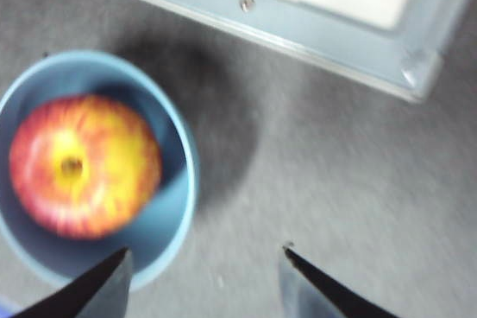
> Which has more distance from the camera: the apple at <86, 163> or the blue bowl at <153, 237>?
blue bowl
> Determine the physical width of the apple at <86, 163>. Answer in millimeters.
76
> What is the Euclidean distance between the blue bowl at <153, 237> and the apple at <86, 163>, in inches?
2.4
